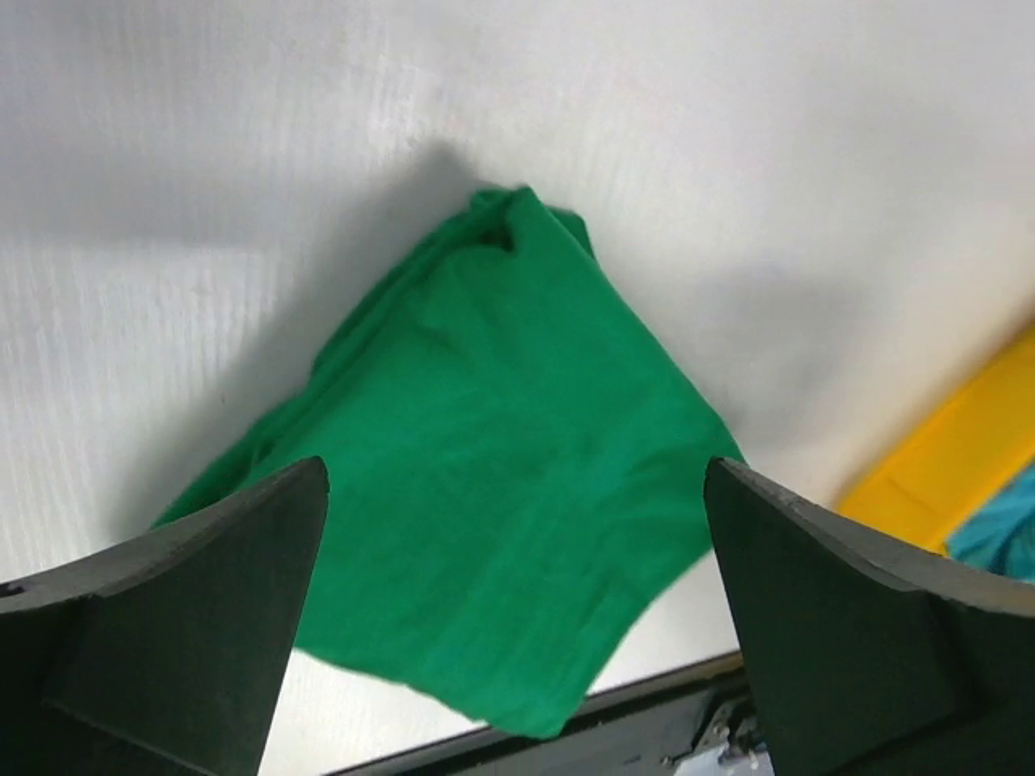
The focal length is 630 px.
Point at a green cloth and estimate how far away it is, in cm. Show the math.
Position in the image: (515, 443)
Opposite edges: (326, 660), (637, 321)
Apparent size = √((637 - 326)² + (660 - 321)²) = 460 px
True size ≈ 17.4 cm
Depth = focal length · true size / apparent size = 630 · 17.4 / 460 = 23.8 cm
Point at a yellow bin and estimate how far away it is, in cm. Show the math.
Position in the image: (975, 443)
Opposite edges: (933, 414), (1005, 486)
Apparent size = √((1005 - 933)² + (486 - 414)²) = 102 px
True size ≈ 6.6 cm
Depth = focal length · true size / apparent size = 630 · 6.6 / 102 = 40.8 cm
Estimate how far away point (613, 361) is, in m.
0.240
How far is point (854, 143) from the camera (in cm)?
27.2
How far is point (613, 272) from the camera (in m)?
0.253
